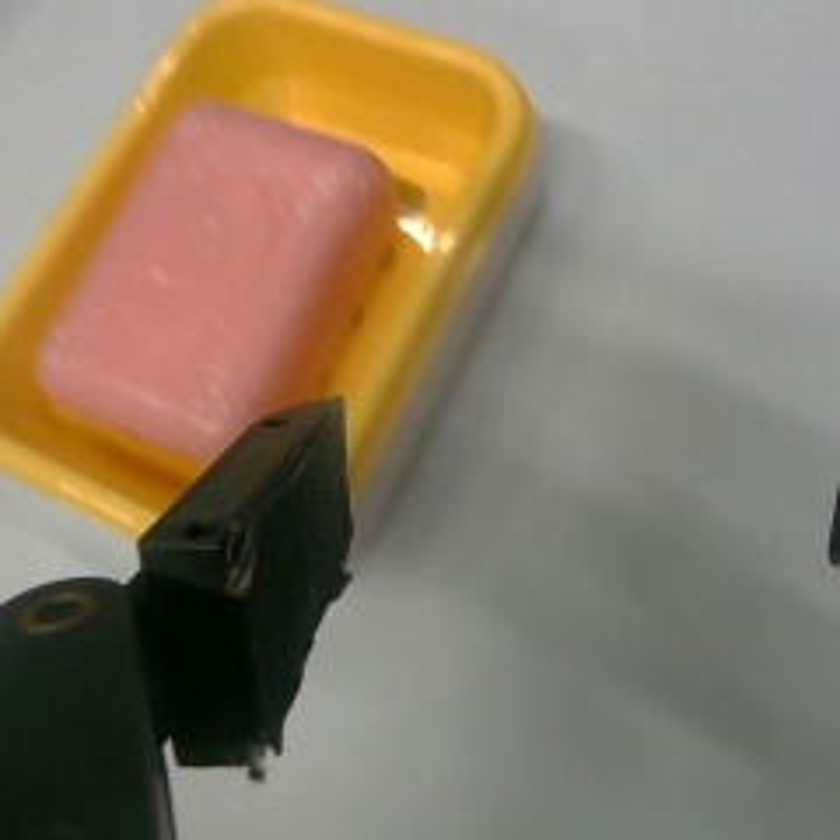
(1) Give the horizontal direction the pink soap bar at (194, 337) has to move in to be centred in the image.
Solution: right
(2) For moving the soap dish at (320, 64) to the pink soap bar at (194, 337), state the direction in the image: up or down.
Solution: down
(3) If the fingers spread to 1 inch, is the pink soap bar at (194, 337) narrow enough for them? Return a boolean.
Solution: false
